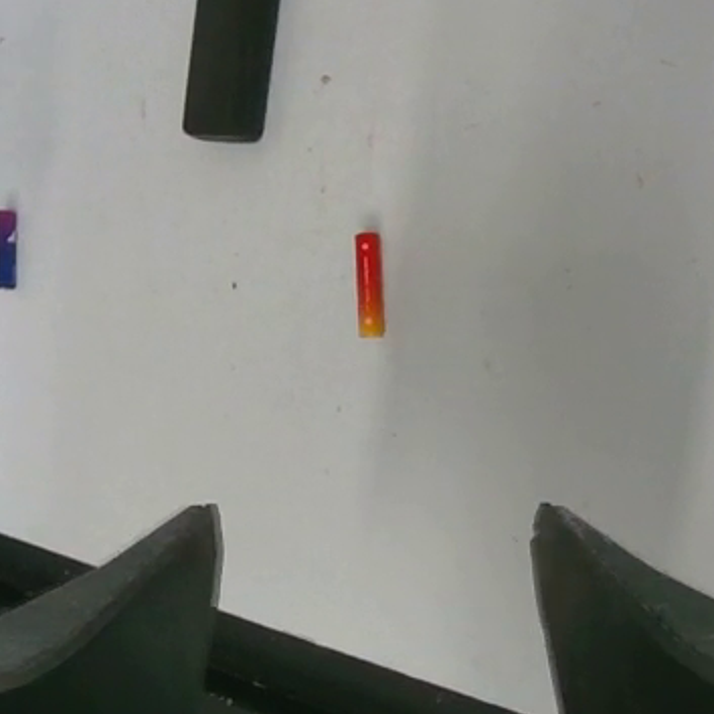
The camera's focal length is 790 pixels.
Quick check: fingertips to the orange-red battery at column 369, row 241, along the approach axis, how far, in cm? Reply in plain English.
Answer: Along the gripper's pointing direction, the orange-red battery at column 369, row 241 lies ahead of the fingertips by 18.7 cm.
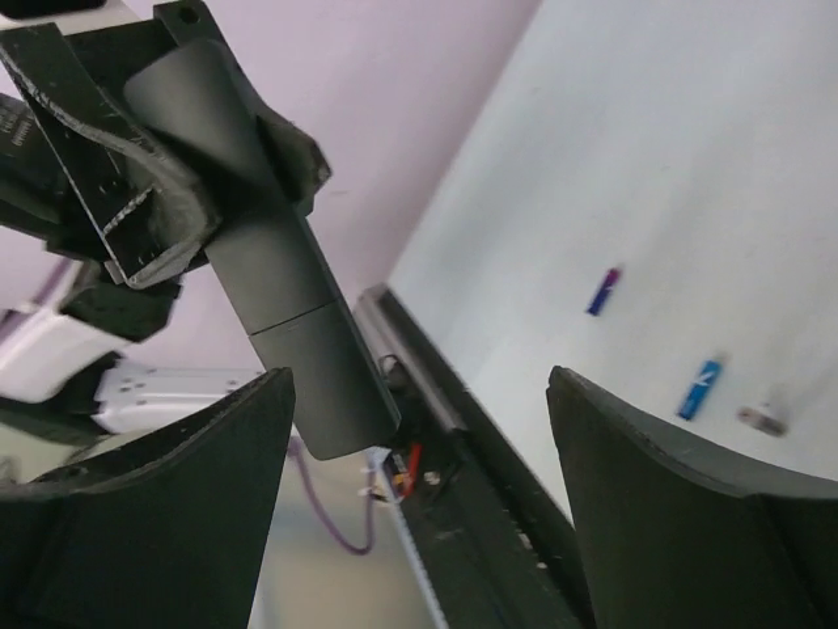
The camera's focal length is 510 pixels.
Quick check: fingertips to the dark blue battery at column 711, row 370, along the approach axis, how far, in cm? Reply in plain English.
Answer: Along the gripper's pointing direction, the dark blue battery at column 711, row 370 lies ahead of the fingertips by 10.4 cm.
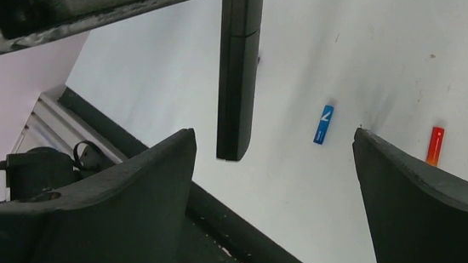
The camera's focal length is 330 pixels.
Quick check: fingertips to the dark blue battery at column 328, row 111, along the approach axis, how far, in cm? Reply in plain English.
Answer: Along the gripper's pointing direction, the dark blue battery at column 328, row 111 lies ahead of the fingertips by 13.8 cm.
